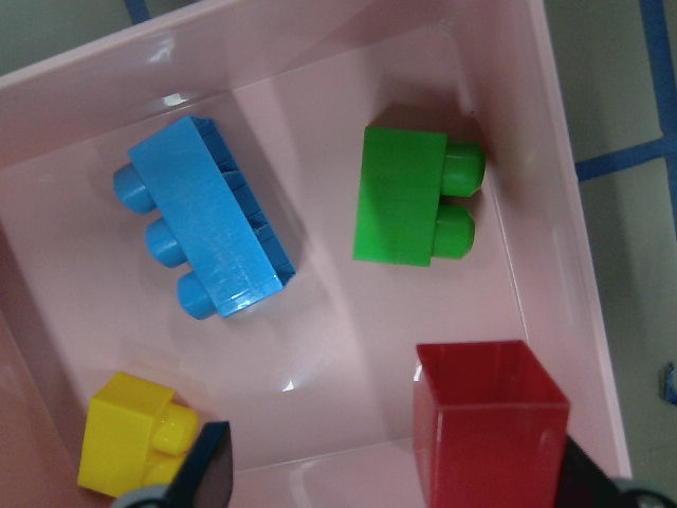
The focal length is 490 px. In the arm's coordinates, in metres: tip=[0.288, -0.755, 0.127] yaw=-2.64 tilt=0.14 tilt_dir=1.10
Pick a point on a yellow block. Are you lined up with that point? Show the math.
Yellow block: at (140, 434)
Spot straight below the gripper: (387, 321)
Error right in the image ~ -0.138 m
Error up in the image ~ -0.060 m
Image right, in the arm's axes = (cos(yaw), sin(yaw)) = (cos(-2.64), sin(-2.64)) = (-0.877, -0.481)
Image up, in the arm's axes = (-sin(yaw), cos(yaw)) = (0.481, -0.877)
Move = error right * image right + error up * image up = -0.138 * (-0.877, -0.481) + (-0.060) * (0.481, -0.877) = (0.092, 0.119) m
Goal = tip + move = (0.288, -0.755) + (0.092, 0.119) = (0.380, -0.636) m
Distance to move = sqrt(0.092**2 + 0.119**2) = 0.150 m
Lined up (within 0.02 m)? 0.150 >= 0.02, so no
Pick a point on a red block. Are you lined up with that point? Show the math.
Red block: at (490, 410)
Spot straight below the gripper: (387, 321)
Error right in the image ~ 0.028 m
Error up in the image ~ 0.028 m (measured parallel to the ground, though from here the point appears below the landing spot)
Image right, in the arm's axes = (cos(yaw), sin(yaw)) = (cos(-2.64), sin(-2.64)) = (-0.877, -0.481)
Image up, in the arm's axes = (-sin(yaw), cos(yaw)) = (0.481, -0.877)
Move = error right * image right + error up * image up = 0.028 * (-0.877, -0.481) + 0.028 * (0.481, -0.877) = (-0.011, -0.038) m
Goal = tip + move = (0.288, -0.755) + (-0.011, -0.038) = (0.277, -0.793) m
Distance to move = sqrt((-0.011)**2 + (-0.038)**2) = 0.040 m
Lined up (within 0.02 m)? 0.040 >= 0.02, so no
